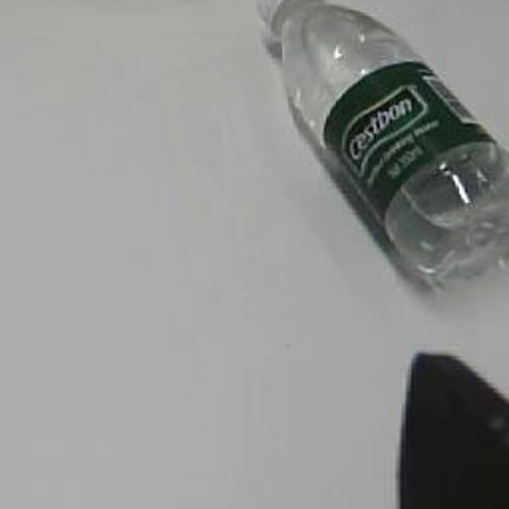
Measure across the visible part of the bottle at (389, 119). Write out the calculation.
Actual size ≈ 5.8 cm
Edges: (332, 162), (439, 83)
Size in the image = √((439 - 332)² + (162 - 83)²) = 133 px
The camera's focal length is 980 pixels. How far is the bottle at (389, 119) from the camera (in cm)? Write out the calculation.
Depth = focal length × actual size / size in the image = 980 × 5.8 / 133 = 42.7 cm
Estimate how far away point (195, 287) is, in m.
0.423
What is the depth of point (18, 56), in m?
0.528
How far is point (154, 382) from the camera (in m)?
0.394
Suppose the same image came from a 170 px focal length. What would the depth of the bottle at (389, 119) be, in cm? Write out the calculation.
Depth = focal length × actual size / size in the image = 170 × 5.8 / 133 = 7.4 cm
